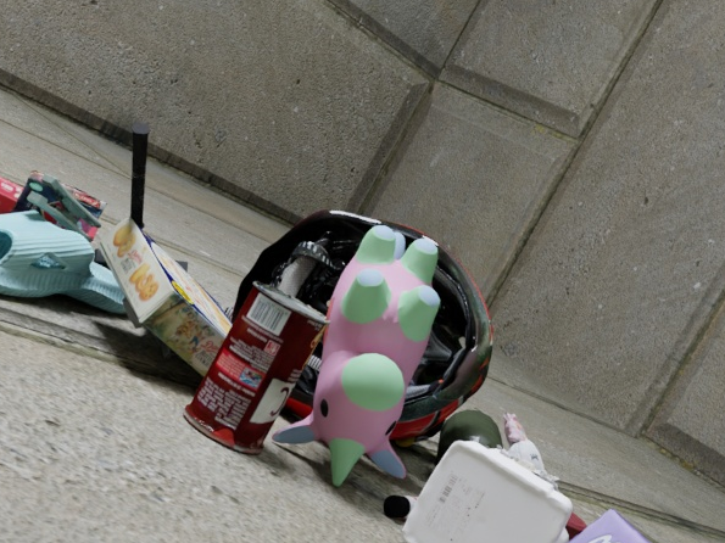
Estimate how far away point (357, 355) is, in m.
0.915
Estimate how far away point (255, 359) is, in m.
0.856
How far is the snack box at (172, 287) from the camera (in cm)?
100.8
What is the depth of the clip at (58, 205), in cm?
102.9
